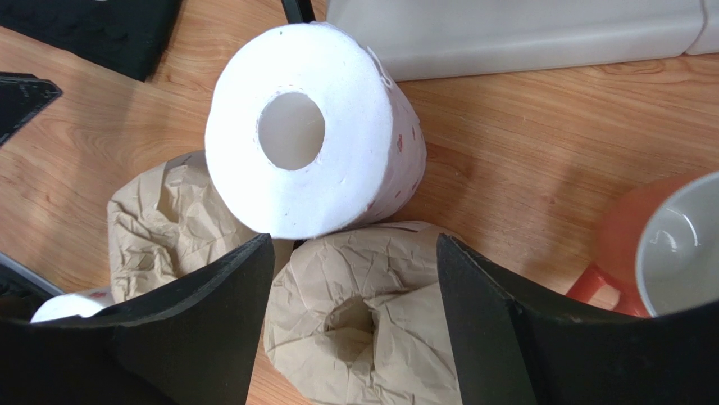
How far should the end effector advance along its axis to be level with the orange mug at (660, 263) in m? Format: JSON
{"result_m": 0.032}

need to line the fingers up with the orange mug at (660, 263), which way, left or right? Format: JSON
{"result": "right"}

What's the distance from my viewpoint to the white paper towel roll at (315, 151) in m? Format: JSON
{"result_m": 0.192}

